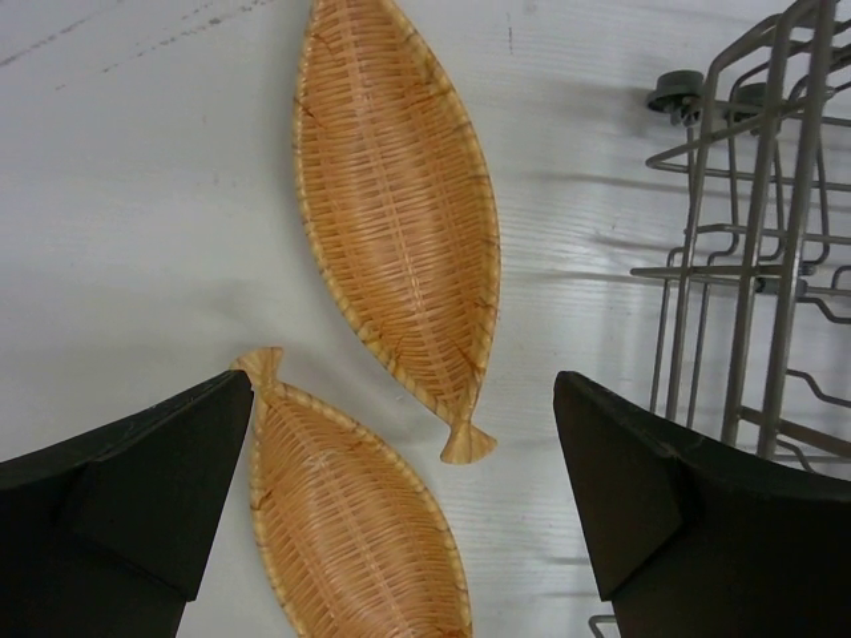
Q: To look directly at the rack wheel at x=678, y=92, should a person sharing the camera's viewpoint turn right or left?
A. left B. right
A: B
Q: To push the rack wheel off the farther of the photo's left and right edges, which side of it do I poke, right or left?
A. left B. right
A: B
